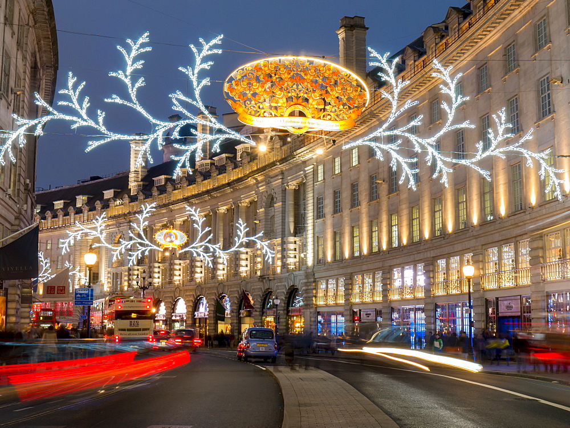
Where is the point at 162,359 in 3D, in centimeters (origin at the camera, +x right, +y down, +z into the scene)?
(-578, 688, 3525)

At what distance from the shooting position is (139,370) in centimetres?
2948

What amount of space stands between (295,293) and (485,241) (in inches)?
1081

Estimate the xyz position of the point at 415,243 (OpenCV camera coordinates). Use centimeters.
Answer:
(783, 177, 4459)

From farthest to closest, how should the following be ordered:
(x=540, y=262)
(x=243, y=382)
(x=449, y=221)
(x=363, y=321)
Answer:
(x=363, y=321) → (x=449, y=221) → (x=540, y=262) → (x=243, y=382)

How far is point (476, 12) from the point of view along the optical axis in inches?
1511

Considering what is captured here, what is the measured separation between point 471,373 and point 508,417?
1373 cm

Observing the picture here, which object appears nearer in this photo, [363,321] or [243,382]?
[243,382]

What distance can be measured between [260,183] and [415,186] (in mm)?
26582

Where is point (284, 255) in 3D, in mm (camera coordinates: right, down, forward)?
(-24, 3529, 63188)

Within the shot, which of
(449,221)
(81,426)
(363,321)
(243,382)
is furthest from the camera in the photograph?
(363,321)

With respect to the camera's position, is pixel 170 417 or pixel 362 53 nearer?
pixel 170 417

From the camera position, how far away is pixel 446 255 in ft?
136

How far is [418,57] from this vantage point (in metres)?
45.0

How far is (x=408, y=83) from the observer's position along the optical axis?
44594mm

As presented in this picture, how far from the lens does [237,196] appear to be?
7362 centimetres

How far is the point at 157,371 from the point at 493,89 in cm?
2126

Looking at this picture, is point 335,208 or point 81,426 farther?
point 335,208

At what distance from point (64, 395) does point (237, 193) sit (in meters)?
55.9

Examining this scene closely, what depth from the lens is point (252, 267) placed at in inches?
2766

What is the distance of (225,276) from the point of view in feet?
246

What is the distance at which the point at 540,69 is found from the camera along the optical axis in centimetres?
3309

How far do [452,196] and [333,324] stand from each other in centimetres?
1820
